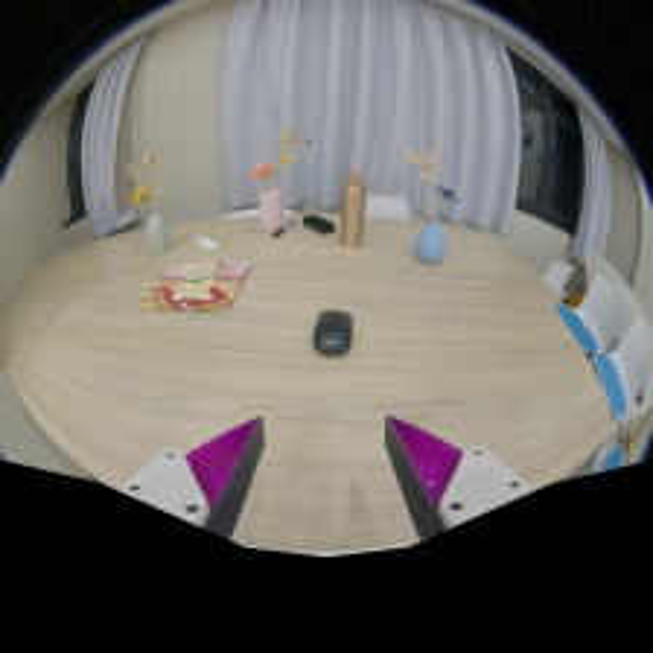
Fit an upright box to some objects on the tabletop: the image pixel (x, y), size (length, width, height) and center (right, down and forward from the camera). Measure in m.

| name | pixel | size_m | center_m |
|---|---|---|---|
| black computer mouse | [333, 330] | [0.095, 0.058, 0.034] | [0.010, 0.006, 0.412] |

